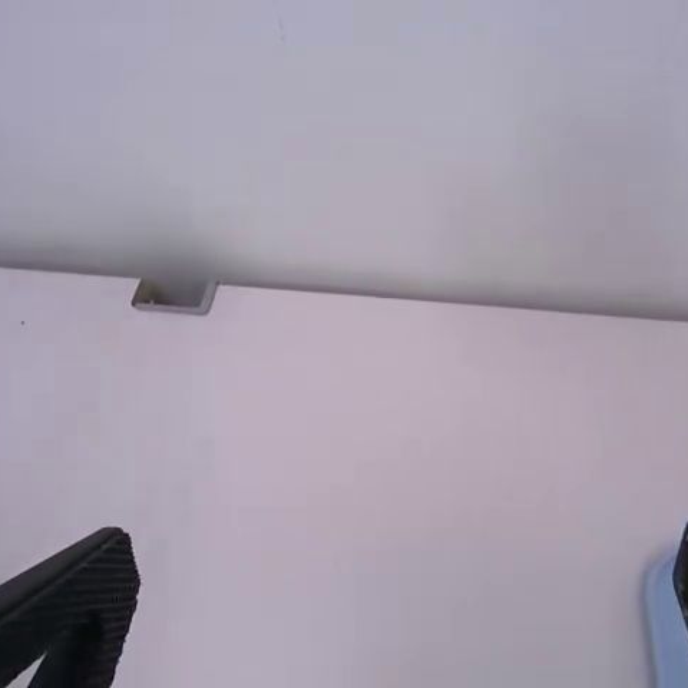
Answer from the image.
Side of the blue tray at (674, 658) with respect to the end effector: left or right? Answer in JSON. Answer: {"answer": "right"}
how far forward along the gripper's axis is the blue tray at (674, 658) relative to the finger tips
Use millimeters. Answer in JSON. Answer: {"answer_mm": 137}
